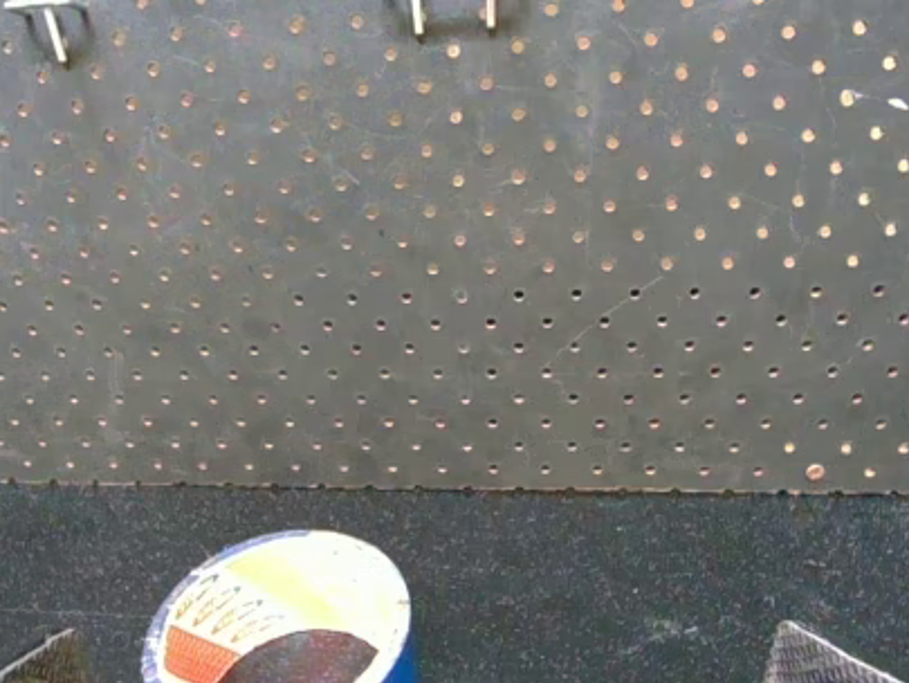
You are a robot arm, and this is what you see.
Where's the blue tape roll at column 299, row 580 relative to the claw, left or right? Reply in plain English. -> The blue tape roll at column 299, row 580 lies to the gripper's left.
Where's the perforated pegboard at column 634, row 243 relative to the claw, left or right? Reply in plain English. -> The perforated pegboard at column 634, row 243 lies to the gripper's right.
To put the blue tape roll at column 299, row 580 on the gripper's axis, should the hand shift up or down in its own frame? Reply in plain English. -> To aim directly at the blue tape roll at column 299, row 580, the end effector must shift, in its own frame, down.
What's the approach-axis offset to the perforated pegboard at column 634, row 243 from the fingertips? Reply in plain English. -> In the pointing direction, the distance still to close between the jaws and the perforated pegboard at column 634, row 243 is 24.5 cm.
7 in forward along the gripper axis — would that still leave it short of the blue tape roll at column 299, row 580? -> no
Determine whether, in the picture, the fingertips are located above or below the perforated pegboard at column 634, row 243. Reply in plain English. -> In the picture, the fingertips are below the perforated pegboard at column 634, row 243.
